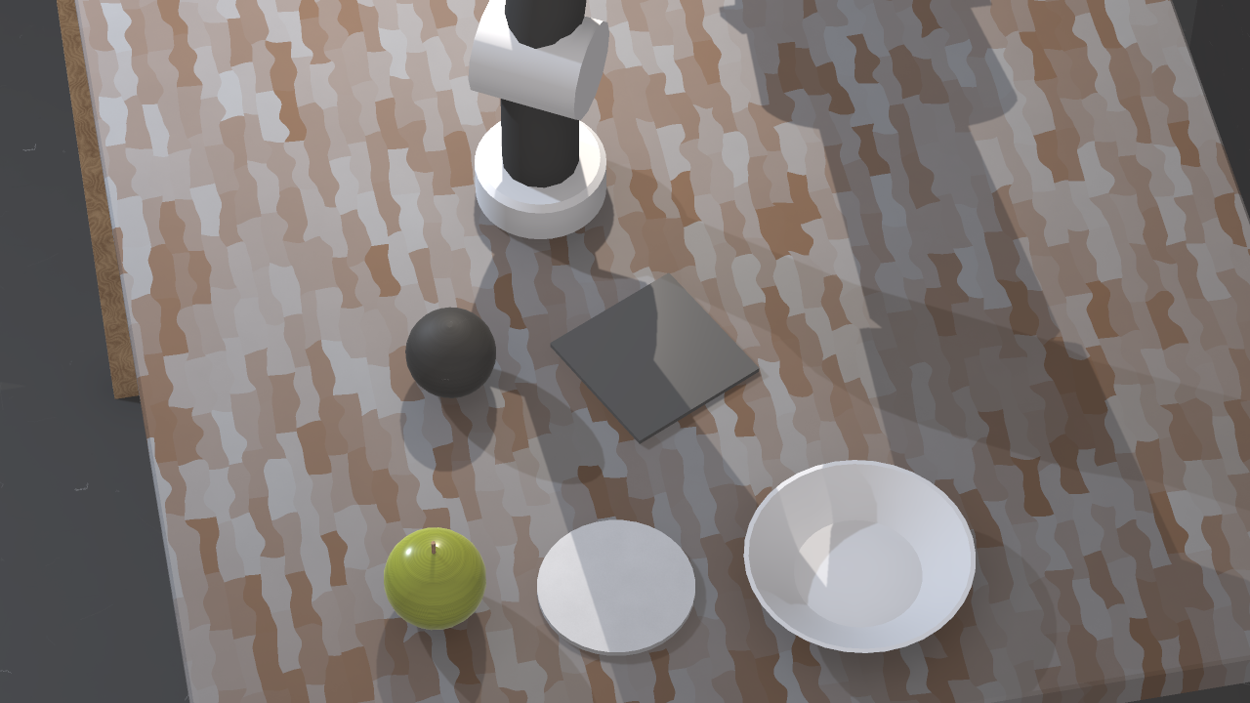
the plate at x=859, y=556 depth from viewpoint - 2.7 m
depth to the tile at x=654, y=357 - 2.8 m
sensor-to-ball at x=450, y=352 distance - 2.8 m
